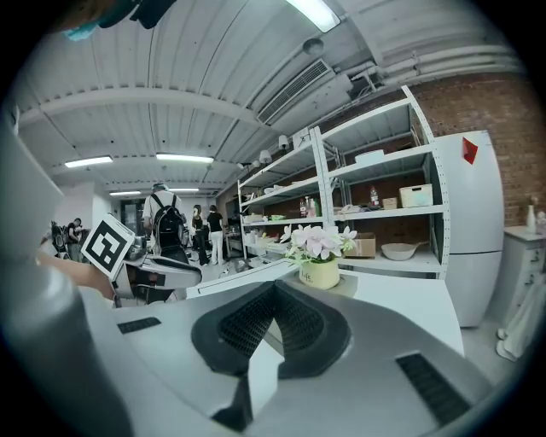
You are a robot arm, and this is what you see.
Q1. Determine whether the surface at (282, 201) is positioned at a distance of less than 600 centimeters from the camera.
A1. Yep.

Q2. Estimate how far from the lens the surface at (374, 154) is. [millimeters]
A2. Approximately 814 millimeters.

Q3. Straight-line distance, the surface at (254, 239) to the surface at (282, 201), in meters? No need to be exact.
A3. Approximately 0.94 meters.

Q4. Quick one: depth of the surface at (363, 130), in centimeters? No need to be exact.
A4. Approximately 99 centimeters.

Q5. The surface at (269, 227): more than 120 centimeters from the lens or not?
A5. Yep.

